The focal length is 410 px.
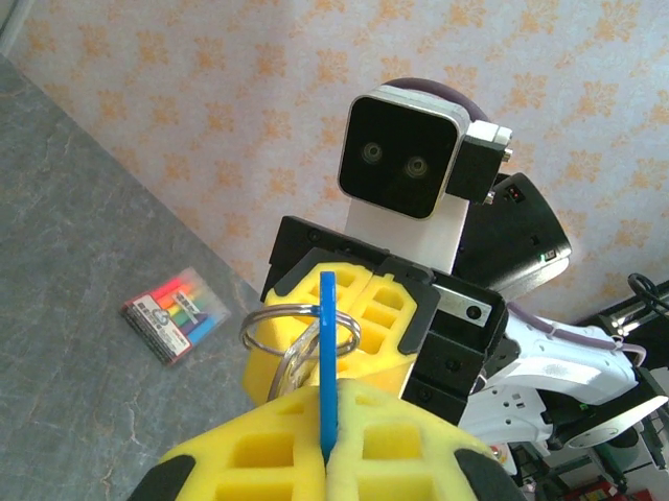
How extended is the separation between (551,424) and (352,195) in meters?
0.370

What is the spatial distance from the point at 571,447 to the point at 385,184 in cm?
39.9

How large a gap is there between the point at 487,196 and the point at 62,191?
0.574 m

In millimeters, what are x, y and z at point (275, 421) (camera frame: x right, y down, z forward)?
(-10, 30, 73)

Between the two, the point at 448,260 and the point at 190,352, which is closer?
the point at 448,260

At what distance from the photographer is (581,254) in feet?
2.194

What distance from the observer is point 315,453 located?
0.206 ft

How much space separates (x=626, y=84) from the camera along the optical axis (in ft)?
1.817

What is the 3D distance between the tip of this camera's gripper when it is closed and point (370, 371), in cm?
2.0

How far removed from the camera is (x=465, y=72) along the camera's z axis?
581mm

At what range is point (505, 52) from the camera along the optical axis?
1.844 feet

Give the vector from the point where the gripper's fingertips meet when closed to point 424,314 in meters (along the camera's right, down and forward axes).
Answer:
(0.031, -0.013, 0.045)

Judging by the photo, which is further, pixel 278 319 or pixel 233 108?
pixel 233 108

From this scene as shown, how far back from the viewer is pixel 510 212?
228 millimetres

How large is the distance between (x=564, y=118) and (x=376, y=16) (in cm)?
30.5

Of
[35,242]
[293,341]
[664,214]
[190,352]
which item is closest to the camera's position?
[293,341]

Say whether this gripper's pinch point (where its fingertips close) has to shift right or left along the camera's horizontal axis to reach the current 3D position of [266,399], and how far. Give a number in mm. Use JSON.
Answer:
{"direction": "left", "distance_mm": 19}

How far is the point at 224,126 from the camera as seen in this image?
2.200 ft

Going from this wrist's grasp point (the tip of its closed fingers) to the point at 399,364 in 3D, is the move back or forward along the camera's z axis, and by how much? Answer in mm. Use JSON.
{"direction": "forward", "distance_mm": 22}

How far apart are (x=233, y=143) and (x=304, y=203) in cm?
15.3

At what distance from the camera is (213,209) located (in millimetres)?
739

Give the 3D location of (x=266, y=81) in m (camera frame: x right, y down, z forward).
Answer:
(-0.097, -0.261, 0.629)

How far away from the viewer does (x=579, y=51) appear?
54.7 centimetres

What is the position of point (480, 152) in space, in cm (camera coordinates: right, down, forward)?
(5.5, -3.6, 14.9)

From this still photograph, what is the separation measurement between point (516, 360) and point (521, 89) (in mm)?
431

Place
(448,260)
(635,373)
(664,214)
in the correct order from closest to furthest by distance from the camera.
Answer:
(448,260) < (635,373) < (664,214)
